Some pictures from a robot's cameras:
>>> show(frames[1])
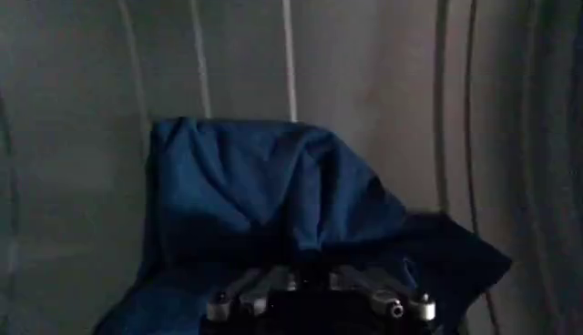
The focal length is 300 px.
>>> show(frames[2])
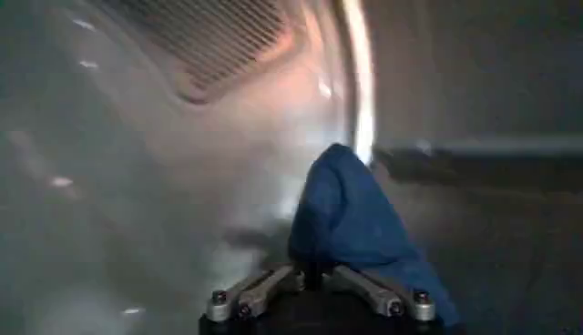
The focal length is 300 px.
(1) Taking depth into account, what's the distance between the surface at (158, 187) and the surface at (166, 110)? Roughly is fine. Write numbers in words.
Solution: five centimetres
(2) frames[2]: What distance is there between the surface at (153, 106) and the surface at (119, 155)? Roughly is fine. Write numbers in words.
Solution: four centimetres
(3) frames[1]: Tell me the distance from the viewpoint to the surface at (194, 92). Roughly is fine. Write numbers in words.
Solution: twenty centimetres
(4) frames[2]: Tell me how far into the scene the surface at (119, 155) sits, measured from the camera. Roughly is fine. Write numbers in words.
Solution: nineteen centimetres
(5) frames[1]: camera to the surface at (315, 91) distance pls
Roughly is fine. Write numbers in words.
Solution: twenty centimetres
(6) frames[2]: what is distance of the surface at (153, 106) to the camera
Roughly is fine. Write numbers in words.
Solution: nineteen centimetres
